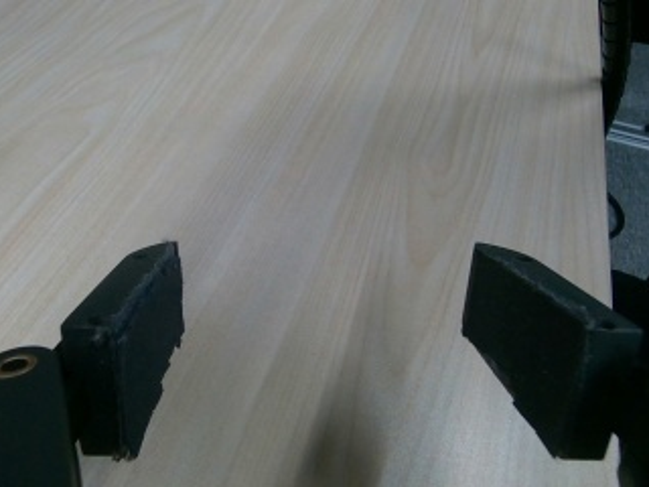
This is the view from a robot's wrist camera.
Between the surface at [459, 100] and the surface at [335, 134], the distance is 71 mm.
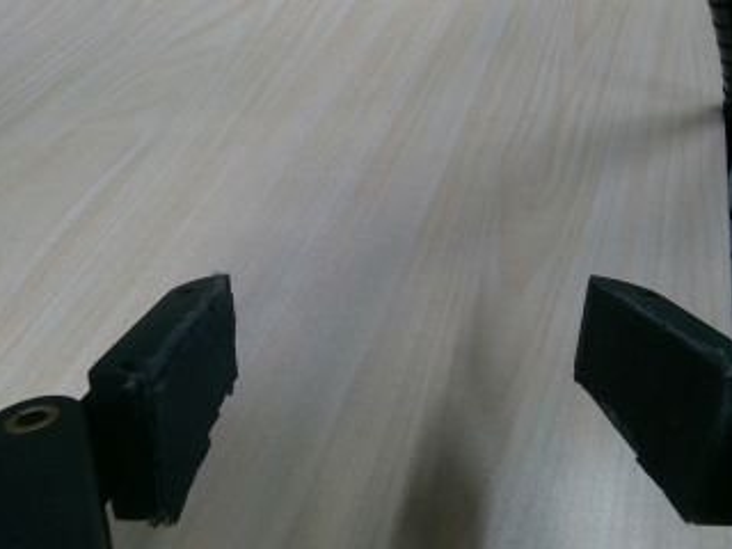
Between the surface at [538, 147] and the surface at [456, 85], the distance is 51 mm.
